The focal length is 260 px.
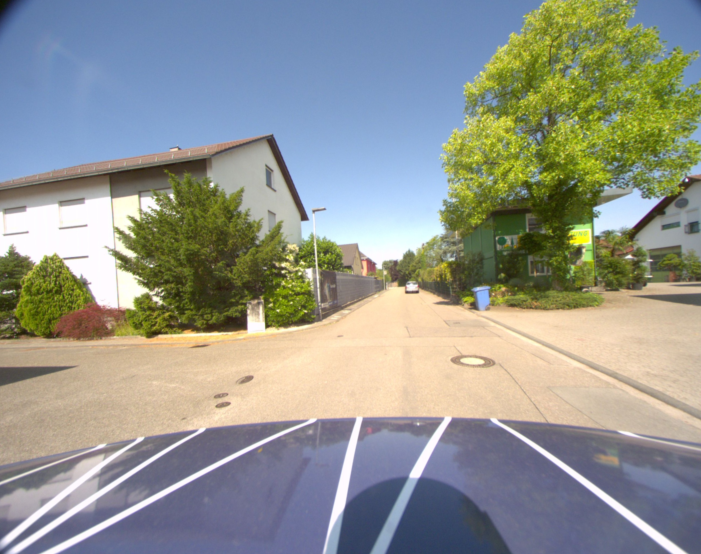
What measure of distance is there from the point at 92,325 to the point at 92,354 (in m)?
2.88

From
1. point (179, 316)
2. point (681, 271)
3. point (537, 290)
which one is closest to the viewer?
point (179, 316)

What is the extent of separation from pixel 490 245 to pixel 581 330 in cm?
1297

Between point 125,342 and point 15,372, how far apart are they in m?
3.40

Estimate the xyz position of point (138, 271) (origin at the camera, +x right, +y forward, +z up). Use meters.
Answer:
(-7.15, 9.16, 0.17)

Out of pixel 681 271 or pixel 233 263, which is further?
pixel 681 271

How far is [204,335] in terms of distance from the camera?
10.1 metres

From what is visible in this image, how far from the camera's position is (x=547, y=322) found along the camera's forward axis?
7.81 metres

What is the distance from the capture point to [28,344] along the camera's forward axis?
37.1ft

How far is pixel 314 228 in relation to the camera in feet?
38.3

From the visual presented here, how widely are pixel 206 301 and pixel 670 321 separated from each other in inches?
556

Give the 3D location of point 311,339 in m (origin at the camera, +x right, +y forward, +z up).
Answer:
(-1.22, 8.33, -1.99)

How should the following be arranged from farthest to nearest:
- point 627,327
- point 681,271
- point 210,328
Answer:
point 681,271, point 210,328, point 627,327

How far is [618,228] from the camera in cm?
1643

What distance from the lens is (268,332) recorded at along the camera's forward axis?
32.3 feet

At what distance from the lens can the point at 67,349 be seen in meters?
9.64

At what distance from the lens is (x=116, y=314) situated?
38.3ft

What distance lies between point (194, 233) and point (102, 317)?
6737 mm

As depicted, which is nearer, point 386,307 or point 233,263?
point 233,263

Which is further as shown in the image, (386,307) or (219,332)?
(386,307)

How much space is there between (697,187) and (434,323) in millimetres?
34731

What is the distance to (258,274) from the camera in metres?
9.31

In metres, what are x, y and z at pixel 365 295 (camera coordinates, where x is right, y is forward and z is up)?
(1.60, 26.97, -1.97)
